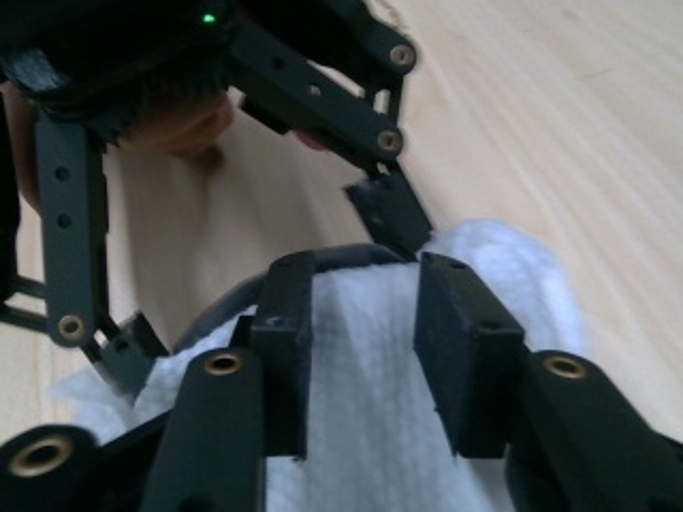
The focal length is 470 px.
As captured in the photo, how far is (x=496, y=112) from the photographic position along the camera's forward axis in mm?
202

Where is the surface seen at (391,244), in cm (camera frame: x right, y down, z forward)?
(1.3, -0.3, 12.8)

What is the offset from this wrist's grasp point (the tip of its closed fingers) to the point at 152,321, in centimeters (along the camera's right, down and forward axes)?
(-6.7, 1.6, 4.1)

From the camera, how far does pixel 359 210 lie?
13.1 cm

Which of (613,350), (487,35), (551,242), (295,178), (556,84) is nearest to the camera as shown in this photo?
(613,350)

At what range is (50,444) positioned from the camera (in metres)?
0.053

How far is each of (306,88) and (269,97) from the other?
10 mm

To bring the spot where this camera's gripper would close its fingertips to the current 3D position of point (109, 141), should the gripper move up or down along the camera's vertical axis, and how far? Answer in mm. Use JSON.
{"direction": "up", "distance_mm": 33}

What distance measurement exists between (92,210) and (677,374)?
16.4 centimetres

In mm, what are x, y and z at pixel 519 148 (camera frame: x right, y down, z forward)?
(72, -43, 190)

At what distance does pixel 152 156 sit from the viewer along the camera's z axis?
0.196 metres

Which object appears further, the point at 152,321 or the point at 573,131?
the point at 573,131

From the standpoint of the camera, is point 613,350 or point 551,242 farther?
point 551,242

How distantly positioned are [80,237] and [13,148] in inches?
1.19

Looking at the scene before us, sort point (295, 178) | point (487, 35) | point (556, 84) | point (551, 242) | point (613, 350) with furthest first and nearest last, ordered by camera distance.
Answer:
point (487, 35) → point (556, 84) → point (295, 178) → point (551, 242) → point (613, 350)

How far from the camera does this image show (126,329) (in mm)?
106

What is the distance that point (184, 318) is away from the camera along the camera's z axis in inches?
6.07

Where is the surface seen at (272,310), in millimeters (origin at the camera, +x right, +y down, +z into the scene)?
(-11, 9, 73)

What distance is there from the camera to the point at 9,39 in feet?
0.281

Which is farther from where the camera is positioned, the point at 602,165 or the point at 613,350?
the point at 602,165

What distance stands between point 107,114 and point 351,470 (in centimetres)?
9.0

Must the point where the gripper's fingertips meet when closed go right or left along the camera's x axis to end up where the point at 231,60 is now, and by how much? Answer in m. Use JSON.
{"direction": "left", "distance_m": 0.029}

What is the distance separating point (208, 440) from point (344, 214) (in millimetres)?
130

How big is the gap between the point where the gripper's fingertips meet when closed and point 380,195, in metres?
0.026

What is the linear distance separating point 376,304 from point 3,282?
0.081 metres

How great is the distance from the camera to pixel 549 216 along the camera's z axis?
0.562ft

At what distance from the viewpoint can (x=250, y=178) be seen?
18.7 cm
